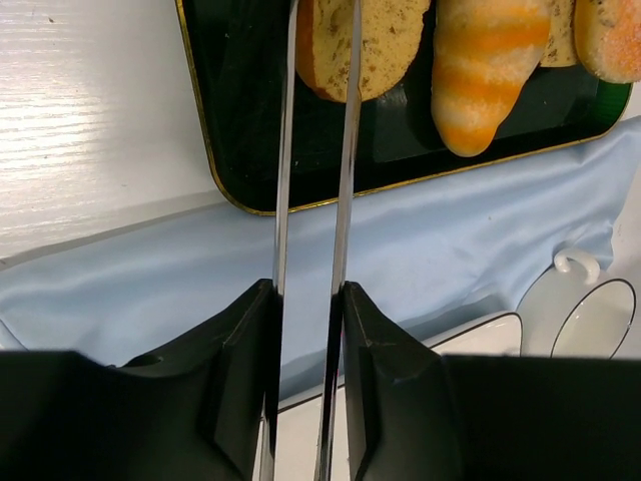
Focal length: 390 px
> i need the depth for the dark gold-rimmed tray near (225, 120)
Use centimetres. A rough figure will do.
20 cm
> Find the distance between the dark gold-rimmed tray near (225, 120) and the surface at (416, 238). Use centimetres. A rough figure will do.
15 cm
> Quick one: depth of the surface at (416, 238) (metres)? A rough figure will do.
0.27 m
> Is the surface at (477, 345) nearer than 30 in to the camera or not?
yes
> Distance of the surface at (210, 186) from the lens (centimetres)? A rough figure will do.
21 cm
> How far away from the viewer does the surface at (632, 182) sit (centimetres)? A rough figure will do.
37 cm
